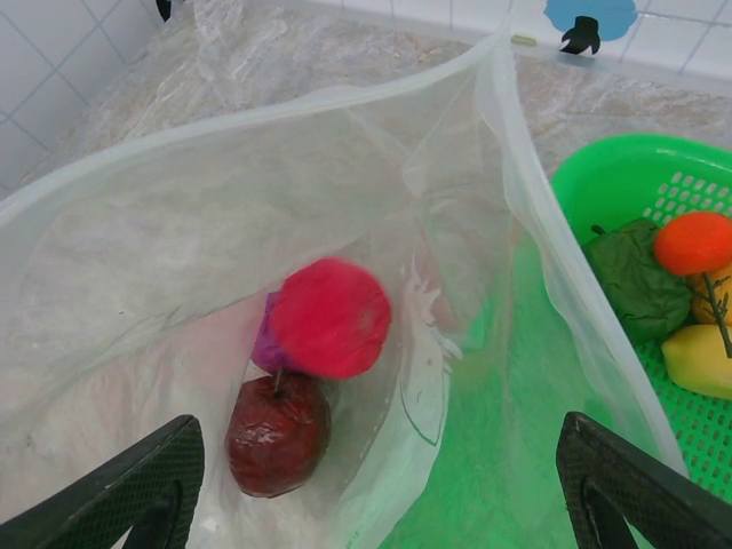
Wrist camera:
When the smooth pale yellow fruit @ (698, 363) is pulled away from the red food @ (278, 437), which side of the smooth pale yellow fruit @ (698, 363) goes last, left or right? left
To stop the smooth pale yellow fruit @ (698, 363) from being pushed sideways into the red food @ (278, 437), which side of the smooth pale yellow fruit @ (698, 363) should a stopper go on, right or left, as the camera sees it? left
